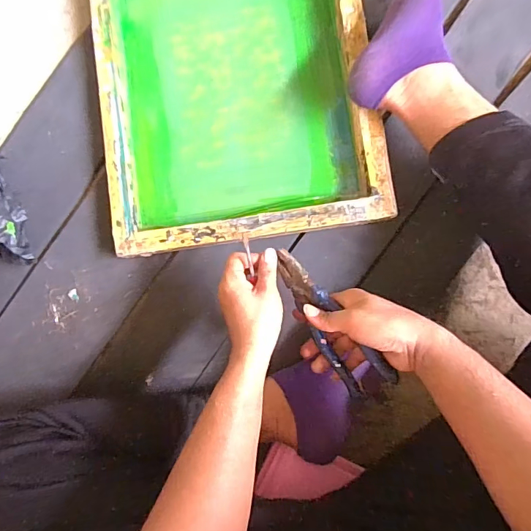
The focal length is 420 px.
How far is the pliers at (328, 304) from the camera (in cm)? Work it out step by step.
Edges: (278, 249), (392, 383)
True span across the view ≈ 21.0 cm
Span in pixels = √((392 − 278)² + (383 − 249)²) = 176 px
Depth = focal length × true span ÷ span in pixels = 420 × 21.0 ÷ 176 = 50.1 cm
